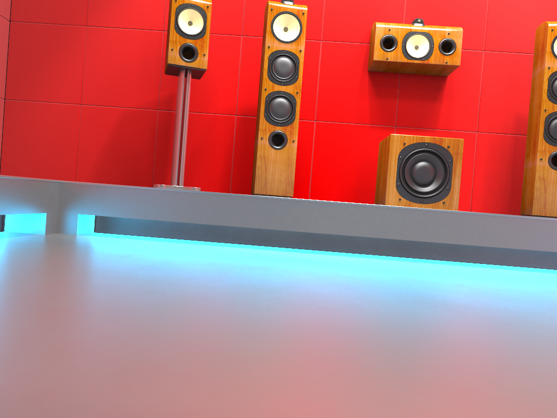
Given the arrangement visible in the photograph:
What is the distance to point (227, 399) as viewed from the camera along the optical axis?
57 cm

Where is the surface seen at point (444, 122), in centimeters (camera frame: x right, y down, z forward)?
(102, -53, 298)

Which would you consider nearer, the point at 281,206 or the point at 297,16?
the point at 281,206

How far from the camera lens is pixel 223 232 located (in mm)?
2460

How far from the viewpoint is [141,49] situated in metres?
3.06

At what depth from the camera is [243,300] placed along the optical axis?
3.66ft

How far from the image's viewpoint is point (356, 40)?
300 centimetres

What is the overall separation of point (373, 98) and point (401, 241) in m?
1.03

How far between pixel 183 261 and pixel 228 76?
5.56 ft

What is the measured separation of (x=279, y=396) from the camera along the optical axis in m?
0.59

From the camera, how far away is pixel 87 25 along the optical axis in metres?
3.07

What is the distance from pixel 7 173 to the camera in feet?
10.2

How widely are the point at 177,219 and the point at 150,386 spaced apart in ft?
5.64

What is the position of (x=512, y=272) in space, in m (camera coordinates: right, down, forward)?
(1.03, 0.28, 2.13)

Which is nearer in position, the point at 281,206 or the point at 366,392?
the point at 366,392

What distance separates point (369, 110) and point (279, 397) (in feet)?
8.61

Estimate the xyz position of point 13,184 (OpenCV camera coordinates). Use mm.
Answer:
(-1057, -97, 1926)

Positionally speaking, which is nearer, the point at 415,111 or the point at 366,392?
the point at 366,392

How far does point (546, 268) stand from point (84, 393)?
2.41 meters

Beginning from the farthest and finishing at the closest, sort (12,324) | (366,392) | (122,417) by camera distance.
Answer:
(12,324) → (366,392) → (122,417)

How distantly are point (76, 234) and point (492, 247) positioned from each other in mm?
2028

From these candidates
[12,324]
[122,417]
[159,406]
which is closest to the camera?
[122,417]

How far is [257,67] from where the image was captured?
303cm
